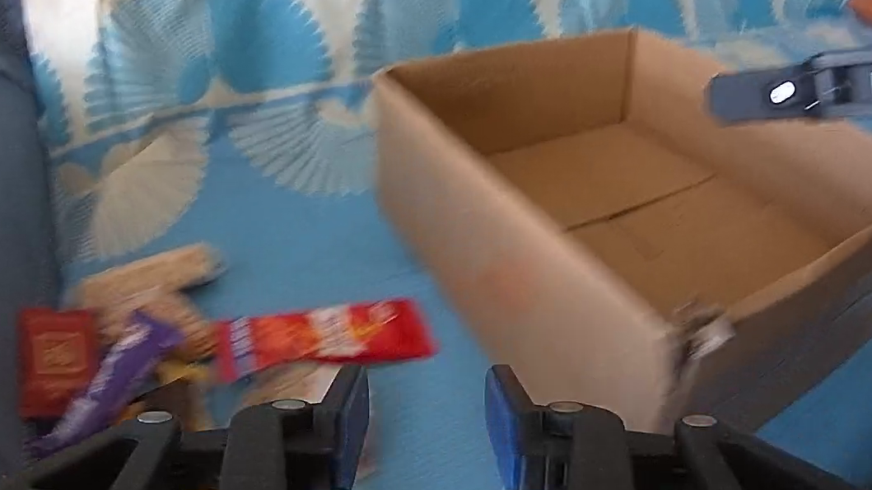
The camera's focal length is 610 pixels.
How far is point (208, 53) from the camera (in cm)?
58.4
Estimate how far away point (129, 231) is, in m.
0.498
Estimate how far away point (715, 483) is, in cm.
7.2
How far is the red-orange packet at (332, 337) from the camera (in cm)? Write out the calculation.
Real size ≈ 14.4 cm
Edge pixels: (220, 351), (426, 326)
Apparent size = √((426 - 220)² + (351 - 326)²) = 208 px
Distance = focal length × real size / apparent size = 610 × 14.4 / 208 = 42.2 cm
